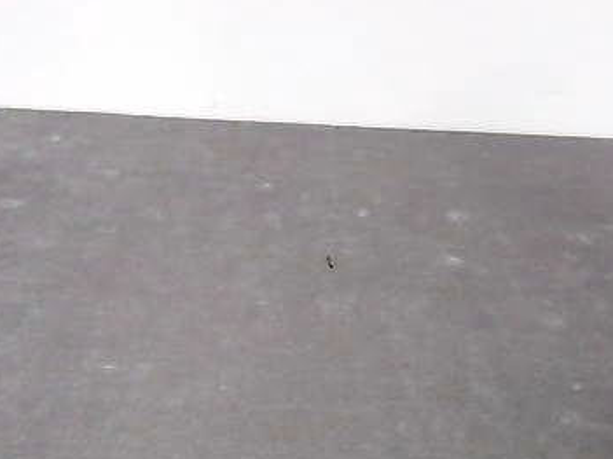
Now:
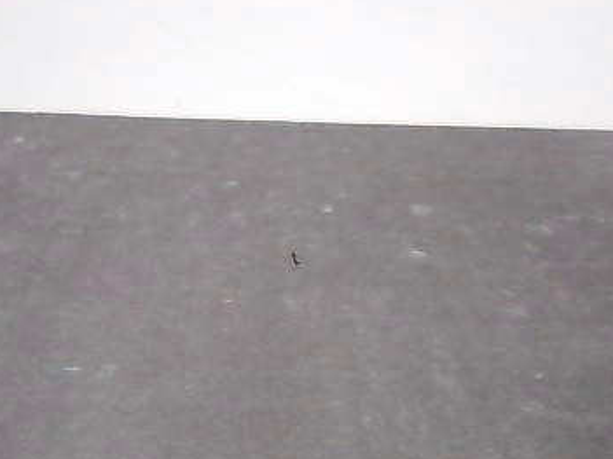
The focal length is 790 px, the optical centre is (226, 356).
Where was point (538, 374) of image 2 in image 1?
[577, 385]
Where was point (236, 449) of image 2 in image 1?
[271, 451]
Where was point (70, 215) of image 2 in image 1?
[106, 214]
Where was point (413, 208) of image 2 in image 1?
[449, 214]
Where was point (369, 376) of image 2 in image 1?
[404, 382]
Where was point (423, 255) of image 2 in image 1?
[460, 262]
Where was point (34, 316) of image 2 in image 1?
[70, 313]
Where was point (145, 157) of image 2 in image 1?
[181, 158]
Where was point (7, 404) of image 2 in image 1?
[44, 399]
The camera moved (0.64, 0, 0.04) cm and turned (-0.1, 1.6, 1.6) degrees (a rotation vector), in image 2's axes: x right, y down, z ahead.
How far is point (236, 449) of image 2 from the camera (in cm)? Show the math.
In image 1: (271, 451)
Lens distortion: small
Corrected for the turn = (271, 451) rotated by (0.1, -1.6, -1.6) degrees = (252, 449)
Shift in x = 252 - 236 = 16 px
Pixels from centre = 252 - 226 = 26 px
Depth = (focal length * move right - pixels from centre * move ahead) / shift = (790 * 0.64 - 26 * 0.04) / 16 = (505.6 - 1.04) / 16 = 504.56 / 16 = 31.5 cm
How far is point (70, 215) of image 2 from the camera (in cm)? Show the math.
In image 1: (106, 214)
Lens distortion: small
Corrected for the turn = (106, 214) rotated by (0.1, -1.6, -1.6) degrees = (79, 216)
Shift in x = 79 - 70 = 9 px, too small to triangulate
Depth by eye ~ 51.6 cm
